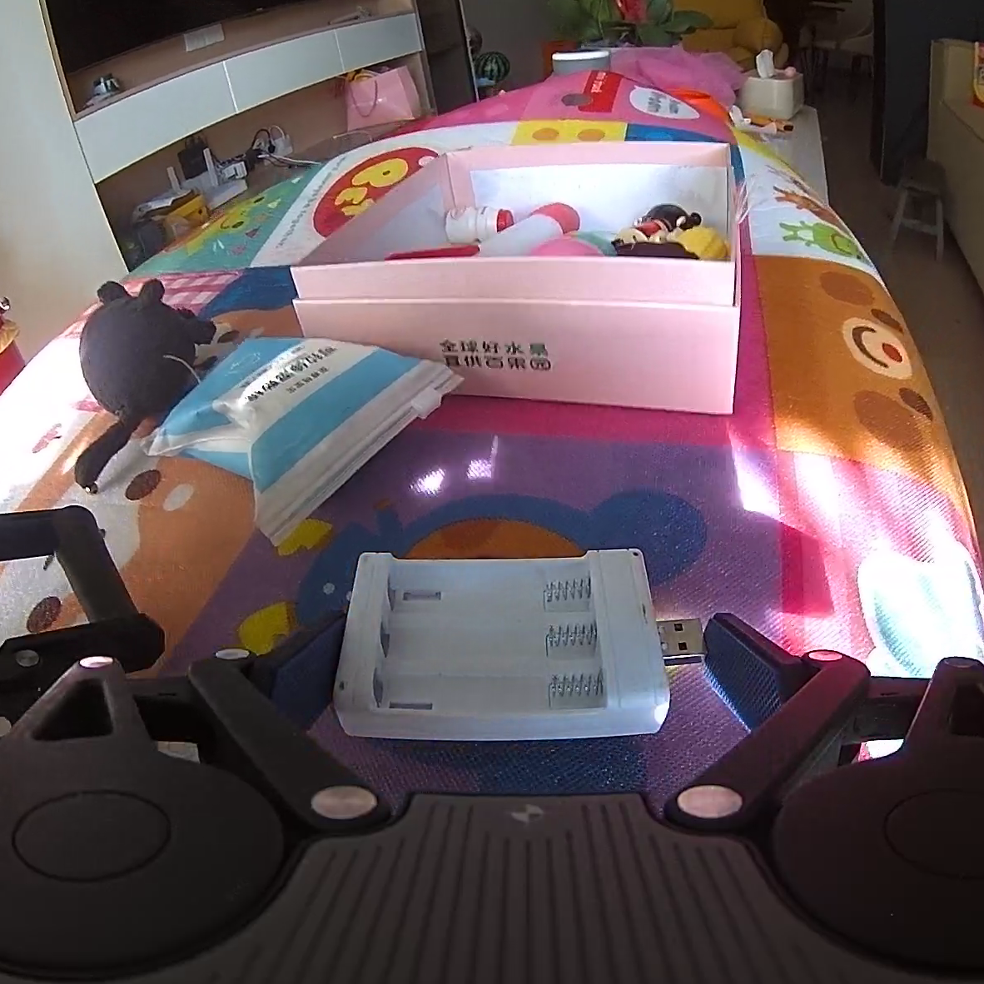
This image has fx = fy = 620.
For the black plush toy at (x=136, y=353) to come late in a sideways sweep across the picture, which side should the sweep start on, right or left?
Right.
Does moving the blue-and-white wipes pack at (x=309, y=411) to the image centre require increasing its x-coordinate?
Yes.
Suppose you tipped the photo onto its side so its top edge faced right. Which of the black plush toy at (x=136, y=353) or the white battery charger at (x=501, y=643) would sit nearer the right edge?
The black plush toy.
